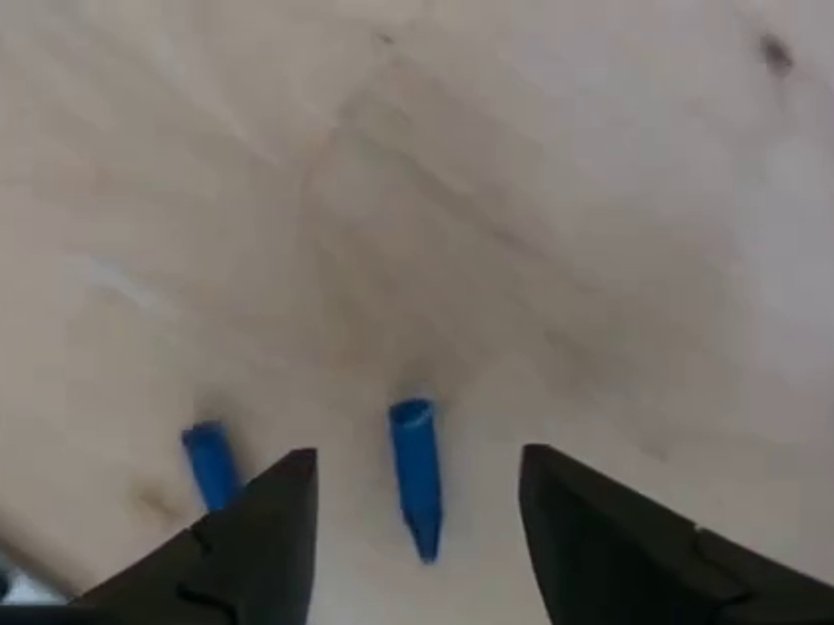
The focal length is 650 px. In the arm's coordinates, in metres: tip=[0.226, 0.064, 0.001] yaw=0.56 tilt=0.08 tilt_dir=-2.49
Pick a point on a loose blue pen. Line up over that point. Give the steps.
Loose blue pen: at (415, 474)
Spot straight below the gripper: (416, 447)
Gap right in the picture ≈ 0.000 m
Gap up in the picture ≈ -0.004 m
Picture right, in the arm's axes = (cos(yaw), sin(yaw)) = (cos(0.56), sin(0.56)) = (0.847, 0.531)
Picture up, in the arm's axes = (-sin(yaw), cos(yaw)) = (-0.531, 0.847)
Move = gap right × picture right + gap up × picture up = 0.000 × (0.847, 0.531) + (-0.004) × (-0.531, 0.847) = (0.002, -0.003) m
Goal = tip + move = (0.226, 0.064) + (0.002, -0.003) = (0.228, 0.061) m
Length of the move = √(0.002² + (-0.003)²) = 0.004 m
Already lined up (within 0.02 m)? 0.004 < 0.02, so yes
